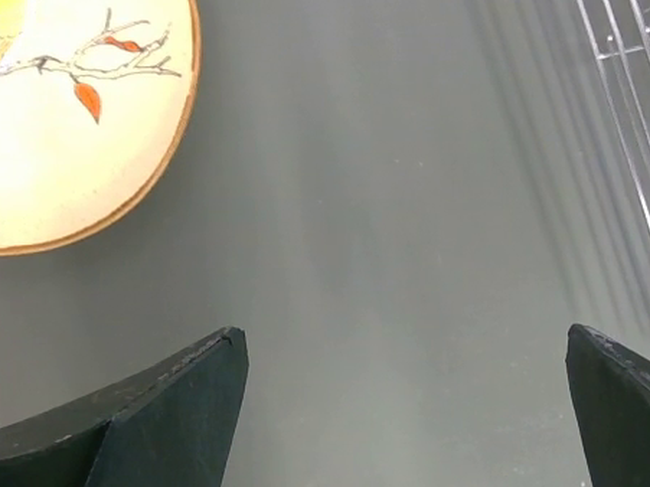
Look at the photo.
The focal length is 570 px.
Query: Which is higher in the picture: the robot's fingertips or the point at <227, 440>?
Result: the robot's fingertips
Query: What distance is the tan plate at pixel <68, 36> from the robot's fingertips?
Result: 25.8 cm
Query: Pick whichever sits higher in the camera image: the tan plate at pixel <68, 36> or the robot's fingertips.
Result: the tan plate at pixel <68, 36>
